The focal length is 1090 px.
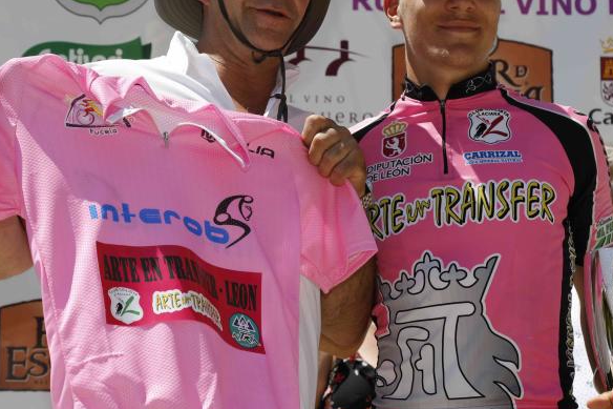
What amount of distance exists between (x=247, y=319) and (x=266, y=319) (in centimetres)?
4

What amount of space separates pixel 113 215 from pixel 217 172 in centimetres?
21

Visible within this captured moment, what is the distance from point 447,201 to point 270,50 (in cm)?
47

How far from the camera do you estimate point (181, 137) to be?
1895 mm

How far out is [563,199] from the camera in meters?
2.12

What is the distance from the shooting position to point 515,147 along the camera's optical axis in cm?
216

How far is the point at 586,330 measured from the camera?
2259 millimetres

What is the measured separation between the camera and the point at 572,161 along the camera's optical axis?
2150mm

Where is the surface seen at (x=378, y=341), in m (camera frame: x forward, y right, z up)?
(2.19, 0.14, -0.27)

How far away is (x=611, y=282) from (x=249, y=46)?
845 mm

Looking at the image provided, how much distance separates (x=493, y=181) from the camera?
2126mm

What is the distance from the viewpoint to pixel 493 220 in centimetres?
209

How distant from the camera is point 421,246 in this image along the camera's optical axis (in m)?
2.12

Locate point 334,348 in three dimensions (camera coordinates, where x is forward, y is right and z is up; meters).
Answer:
(2.27, 0.06, -0.30)

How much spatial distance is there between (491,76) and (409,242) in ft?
1.39

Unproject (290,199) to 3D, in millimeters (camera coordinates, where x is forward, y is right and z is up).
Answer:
(1932, -29, 9)

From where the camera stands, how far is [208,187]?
1.87 metres

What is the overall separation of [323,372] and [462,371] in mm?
989

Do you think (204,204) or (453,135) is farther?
(453,135)

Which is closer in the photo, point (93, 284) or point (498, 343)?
point (93, 284)
